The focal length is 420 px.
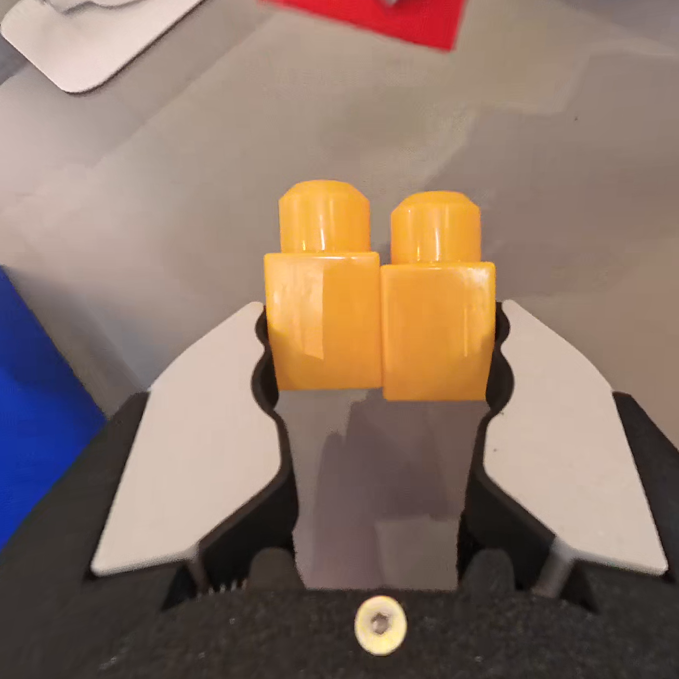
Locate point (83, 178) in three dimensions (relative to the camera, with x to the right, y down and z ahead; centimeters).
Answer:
(-17.0, -11.0, 30.8)

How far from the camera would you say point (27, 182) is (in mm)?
323

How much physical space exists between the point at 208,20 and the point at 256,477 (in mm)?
383

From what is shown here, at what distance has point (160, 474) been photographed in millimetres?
76

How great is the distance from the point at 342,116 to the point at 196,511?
0.25 metres

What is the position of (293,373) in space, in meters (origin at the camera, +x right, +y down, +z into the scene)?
(-0.012, 0.009, 0.120)

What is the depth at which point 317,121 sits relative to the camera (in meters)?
0.27

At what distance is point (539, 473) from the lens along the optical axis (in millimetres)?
68

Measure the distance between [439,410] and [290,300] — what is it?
0.10 m

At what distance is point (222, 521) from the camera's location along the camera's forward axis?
0.220ft

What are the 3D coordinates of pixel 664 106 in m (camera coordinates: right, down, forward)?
(0.172, -0.123, 0.199)

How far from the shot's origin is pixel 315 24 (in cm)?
29.7

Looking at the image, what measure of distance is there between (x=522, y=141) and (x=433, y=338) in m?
0.17

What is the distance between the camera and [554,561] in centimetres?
5.9

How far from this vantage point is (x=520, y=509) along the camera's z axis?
0.06m

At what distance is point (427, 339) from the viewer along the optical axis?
0.11 metres
